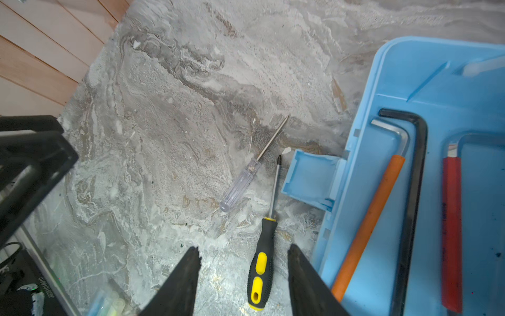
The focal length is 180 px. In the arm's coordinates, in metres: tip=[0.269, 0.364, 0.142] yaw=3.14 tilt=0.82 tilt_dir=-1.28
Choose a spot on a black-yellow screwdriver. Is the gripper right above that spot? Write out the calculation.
Black-yellow screwdriver: pixel (266, 235)
Where the gripper would land: (268, 234)
Error right in the picture ≈ -0.002 m
Error up in the picture ≈ 0.000 m
Picture right, in the arm's axes = (cos(yaw), sin(yaw)) = (cos(3.14), sin(3.14)) = (-1.000, 0.002)
Picture up, in the arm's axes = (-sin(yaw), cos(yaw)) = (-0.002, -1.000)
Move = error right × picture right + error up × picture up = -0.002 × (-1.000, 0.002) + 0.000 × (-0.002, -1.000) = (0.002, 0.000) m
New position = tip + move = (0.269, 0.364) + (0.002, 0.000) = (0.271, 0.364) m
Distance to move = √(0.002² + 0.000²) = 0.002 m
Lined up (within 0.02 m)? 0.002 < 0.02, so yes
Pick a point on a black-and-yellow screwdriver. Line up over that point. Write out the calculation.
Black-and-yellow screwdriver: pixel (260, 270)
Where the gripper would land: (268, 234)
Error right in the picture ≈ -0.008 m
Error up in the picture ≈ -0.031 m
Picture right, in the arm's axes = (cos(yaw), sin(yaw)) = (cos(3.14), sin(3.14)) = (-1.000, 0.002)
Picture up, in the arm's axes = (-sin(yaw), cos(yaw)) = (-0.002, -1.000)
Move = error right × picture right + error up × picture up = -0.008 × (-1.000, 0.002) + (-0.031) × (-0.002, -1.000) = (0.008, 0.031) m
New position = tip + move = (0.269, 0.364) + (0.008, 0.031) = (0.277, 0.395) m
Distance to move = √(0.008² + 0.031²) = 0.032 m
Already lined up (within 0.02 m)? 0.032 ≥ 0.02, so no
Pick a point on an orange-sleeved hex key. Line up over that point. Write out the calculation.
Orange-sleeved hex key: pixel (369, 224)
Where the gripper would land: (268, 234)
Error right in the picture ≈ 0.102 m
Error up in the picture ≈ 0.011 m
Picture right, in the arm's axes = (cos(yaw), sin(yaw)) = (cos(3.14), sin(3.14)) = (-1.000, 0.002)
Picture up, in the arm's axes = (-sin(yaw), cos(yaw)) = (-0.002, -1.000)
Move = error right × picture right + error up × picture up = 0.102 × (-1.000, 0.002) + 0.011 × (-0.002, -1.000) = (-0.102, -0.011) m
New position = tip + move = (0.269, 0.364) + (-0.102, -0.011) = (0.167, 0.353) m
Distance to move = √((-0.102)² + (-0.011)²) = 0.103 m
Already lined up (within 0.02 m)? 0.103 ≥ 0.02, so no
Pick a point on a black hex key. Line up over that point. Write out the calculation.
Black hex key: pixel (412, 219)
Where the gripper would land: (268, 234)
Error right in the picture ≈ 0.139 m
Error up in the picture ≈ 0.015 m
Picture right, in the arm's axes = (cos(yaw), sin(yaw)) = (cos(3.14), sin(3.14)) = (-1.000, 0.002)
Picture up, in the arm's axes = (-sin(yaw), cos(yaw)) = (-0.002, -1.000)
Move = error right × picture right + error up × picture up = 0.139 × (-1.000, 0.002) + 0.015 × (-0.002, -1.000) = (-0.139, -0.015) m
New position = tip + move = (0.269, 0.364) + (-0.139, -0.015) = (0.130, 0.349) m
Distance to move = √((-0.139)² + (-0.015)²) = 0.140 m
Already lined up (within 0.02 m)? 0.140 ≥ 0.02, so no
